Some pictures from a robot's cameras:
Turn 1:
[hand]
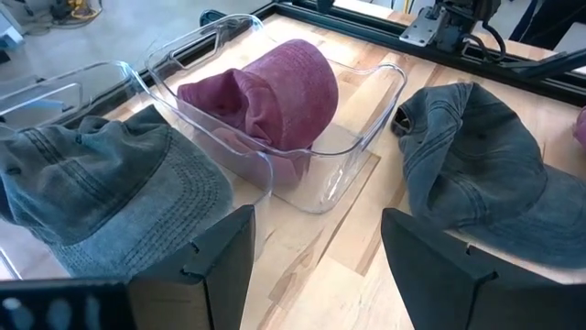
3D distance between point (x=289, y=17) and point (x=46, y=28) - 270.7 cm.
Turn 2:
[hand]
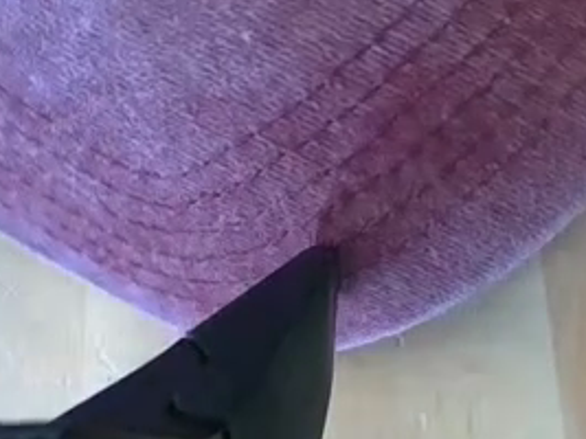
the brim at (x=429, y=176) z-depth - 11.4 cm.
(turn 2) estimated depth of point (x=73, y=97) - 12.8 cm.
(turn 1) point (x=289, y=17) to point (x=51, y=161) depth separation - 39.6 cm.
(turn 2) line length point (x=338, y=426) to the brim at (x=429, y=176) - 4.9 cm.
